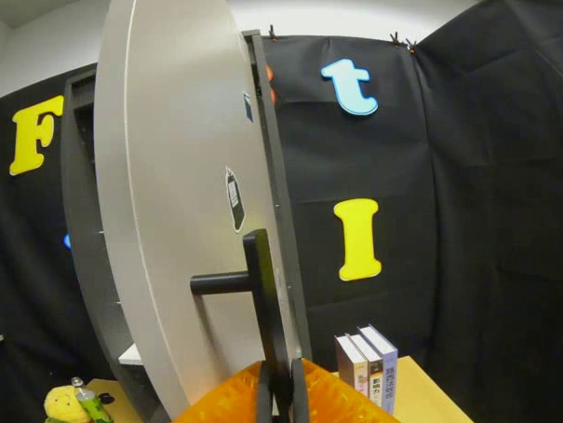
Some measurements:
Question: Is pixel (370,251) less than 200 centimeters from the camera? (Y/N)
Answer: Y

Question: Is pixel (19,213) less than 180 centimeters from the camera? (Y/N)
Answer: Y

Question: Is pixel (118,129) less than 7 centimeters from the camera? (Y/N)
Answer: N

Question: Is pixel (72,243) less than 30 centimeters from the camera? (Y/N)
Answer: N

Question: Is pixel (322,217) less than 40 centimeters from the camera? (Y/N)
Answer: N

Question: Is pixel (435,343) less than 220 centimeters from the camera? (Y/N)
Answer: Y

